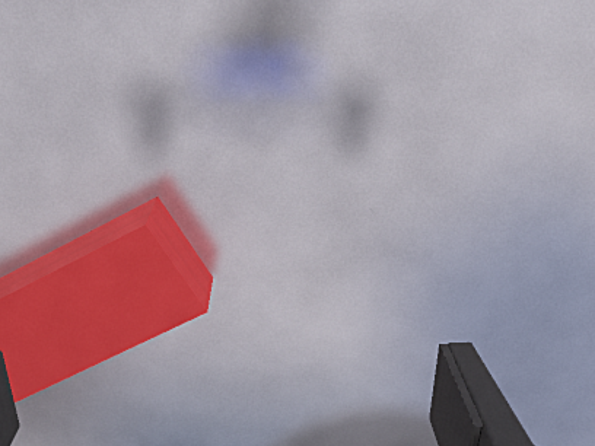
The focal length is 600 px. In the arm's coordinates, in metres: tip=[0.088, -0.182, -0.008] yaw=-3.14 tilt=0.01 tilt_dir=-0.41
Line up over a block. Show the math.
Block: at (64, 308)
Going straight down, the gripper lands at: (242, 213)
Gap right in the picture ~ -0.060 m
Gap up in the picture ~ -0.025 m
Picture right, in the arm's axes = (cos(yaw), sin(yaw)) = (cos(-3.14), sin(-3.14)) = (-1.000, -0.002)
Picture up, in the arm's axes = (-sin(yaw), cos(yaw)) = (0.002, -1.000)
Move = gap right * picture right + gap up * picture up = -0.060 * (-1.000, -0.002) + (-0.025) * (0.002, -1.000) = (0.060, 0.025) m
New position = tip + move = (0.088, -0.182) + (0.060, 0.025) = (0.148, -0.157) m
Distance to move = sqrt(0.060**2 + 0.025**2) = 0.065 m
Already lined up (within 0.02 m)? 0.065 >= 0.02, so no
